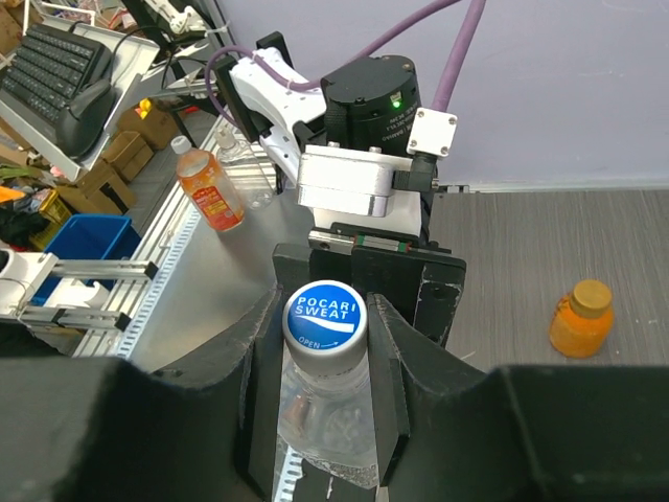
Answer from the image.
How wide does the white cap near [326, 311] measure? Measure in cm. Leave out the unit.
2.1
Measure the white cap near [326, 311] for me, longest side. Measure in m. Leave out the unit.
0.030
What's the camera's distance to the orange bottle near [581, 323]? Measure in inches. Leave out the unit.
18.6
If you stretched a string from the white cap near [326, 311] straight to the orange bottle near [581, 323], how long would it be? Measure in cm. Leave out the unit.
45.4
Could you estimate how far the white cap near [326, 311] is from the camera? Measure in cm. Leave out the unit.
12.9
